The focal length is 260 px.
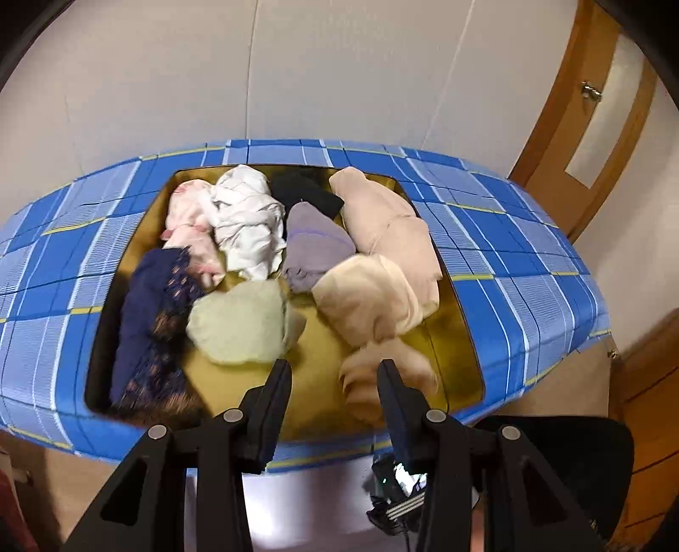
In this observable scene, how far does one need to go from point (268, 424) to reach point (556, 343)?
0.424 metres

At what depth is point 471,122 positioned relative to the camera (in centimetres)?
49.1

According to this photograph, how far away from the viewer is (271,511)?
0.308 metres

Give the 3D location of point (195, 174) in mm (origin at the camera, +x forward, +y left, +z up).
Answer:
(261, 170, 148)

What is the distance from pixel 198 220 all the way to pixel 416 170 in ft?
1.363

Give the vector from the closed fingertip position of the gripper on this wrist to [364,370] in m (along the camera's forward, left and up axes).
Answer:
(0.039, -0.020, -0.015)

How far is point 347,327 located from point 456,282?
6.46 inches

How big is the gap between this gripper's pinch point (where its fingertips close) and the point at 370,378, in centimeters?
4.8

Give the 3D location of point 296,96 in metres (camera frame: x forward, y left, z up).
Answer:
(0.391, 0.074, 0.382)

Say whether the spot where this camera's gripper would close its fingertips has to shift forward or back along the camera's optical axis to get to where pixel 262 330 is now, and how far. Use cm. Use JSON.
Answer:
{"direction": "forward", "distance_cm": 4.1}

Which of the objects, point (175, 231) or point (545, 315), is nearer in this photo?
point (175, 231)

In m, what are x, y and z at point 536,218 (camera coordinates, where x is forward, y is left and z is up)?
(0.490, -0.502, 0.194)

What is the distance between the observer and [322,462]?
7.40 inches

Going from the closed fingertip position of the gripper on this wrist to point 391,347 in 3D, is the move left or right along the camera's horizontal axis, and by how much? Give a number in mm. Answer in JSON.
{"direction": "right", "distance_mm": 40}

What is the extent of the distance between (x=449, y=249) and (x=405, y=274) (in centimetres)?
14.7

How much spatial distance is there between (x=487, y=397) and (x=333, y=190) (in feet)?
0.978

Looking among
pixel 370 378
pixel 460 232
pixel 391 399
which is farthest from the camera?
pixel 460 232

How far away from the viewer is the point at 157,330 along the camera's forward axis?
0.507 feet

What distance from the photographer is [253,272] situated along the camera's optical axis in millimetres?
219

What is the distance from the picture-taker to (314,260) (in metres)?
0.222

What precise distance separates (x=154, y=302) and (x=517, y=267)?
463 millimetres

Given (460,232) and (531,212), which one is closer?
(460,232)

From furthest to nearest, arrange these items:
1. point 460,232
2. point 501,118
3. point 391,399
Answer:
point 501,118 → point 460,232 → point 391,399

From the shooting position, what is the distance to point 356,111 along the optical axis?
443mm

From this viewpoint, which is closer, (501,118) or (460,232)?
(460,232)

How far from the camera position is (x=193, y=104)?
1.115ft

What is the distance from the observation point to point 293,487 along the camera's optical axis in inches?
13.44
